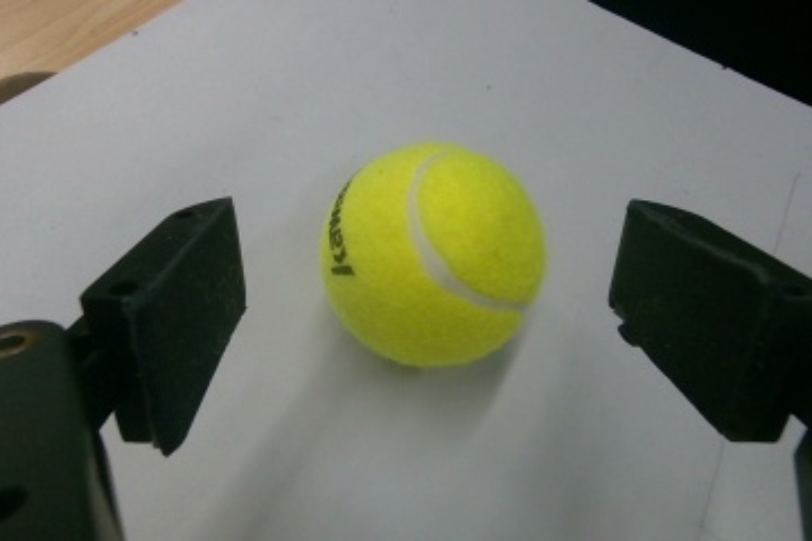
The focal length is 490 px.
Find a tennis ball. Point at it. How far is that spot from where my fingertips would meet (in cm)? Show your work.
Where the fingertips would meet: pixel (417, 249), depth ≈ 10.8 cm
Tennis ball: pixel (431, 240), depth ≈ 12.0 cm
Ahead = object depth - fingertip depth = 12.0 - 10.8 = 1.2 cm
Right of the fingertips ≈ 0.4 cm
Down from the fingertips ≈ -0.3 cm
Straight-line distance = sqrt(ahead^2 + right^2 + down^2) = sqrt(1.2^2 + 0.4^2 + (-0.3)^2) = 1.3 cm
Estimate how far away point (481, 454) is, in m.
0.15
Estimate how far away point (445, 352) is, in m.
0.13
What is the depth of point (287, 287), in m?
0.18
